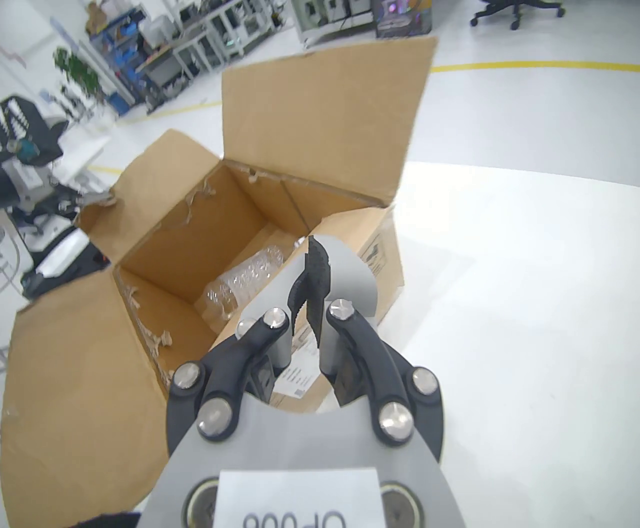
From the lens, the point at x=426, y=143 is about 132.7cm away.
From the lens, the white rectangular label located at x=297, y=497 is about 4.7cm away.
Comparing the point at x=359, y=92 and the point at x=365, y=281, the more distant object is the point at x=359, y=92.
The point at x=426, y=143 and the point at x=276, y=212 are 130.1cm apart.
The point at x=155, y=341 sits 24.6cm from the camera.
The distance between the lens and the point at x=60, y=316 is 26.7cm.
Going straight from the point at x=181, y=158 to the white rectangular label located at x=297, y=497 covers 44.0cm.
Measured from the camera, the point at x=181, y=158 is 37.9cm away.
